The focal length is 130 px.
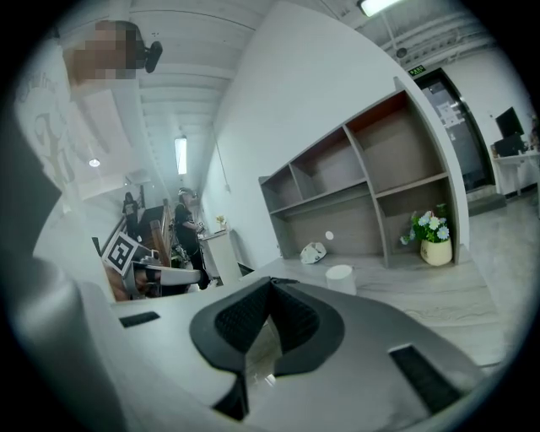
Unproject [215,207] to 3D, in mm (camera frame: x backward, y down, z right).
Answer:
(-2789, -114, -1247)

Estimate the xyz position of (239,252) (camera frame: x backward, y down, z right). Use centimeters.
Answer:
(-214.5, 70.0, -53.8)

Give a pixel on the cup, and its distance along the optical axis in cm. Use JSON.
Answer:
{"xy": [338, 277], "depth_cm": 32.1}

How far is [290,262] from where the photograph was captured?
2.563ft

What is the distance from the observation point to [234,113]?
4.128ft

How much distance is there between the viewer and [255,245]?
5.082 ft

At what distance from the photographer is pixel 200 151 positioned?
256.4 cm

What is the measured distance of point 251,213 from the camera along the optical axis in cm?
144.9

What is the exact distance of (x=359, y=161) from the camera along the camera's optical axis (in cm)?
37.0

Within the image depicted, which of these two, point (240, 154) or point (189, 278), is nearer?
point (189, 278)

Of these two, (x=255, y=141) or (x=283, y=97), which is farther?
(x=255, y=141)

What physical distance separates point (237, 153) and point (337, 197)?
1.258 meters

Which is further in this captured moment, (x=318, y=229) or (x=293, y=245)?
(x=293, y=245)

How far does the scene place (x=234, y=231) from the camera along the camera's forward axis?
2.059 meters

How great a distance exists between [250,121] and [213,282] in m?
2.206

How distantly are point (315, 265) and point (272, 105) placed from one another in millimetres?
1142

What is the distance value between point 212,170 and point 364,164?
2.624 metres

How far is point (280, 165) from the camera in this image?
0.907 metres
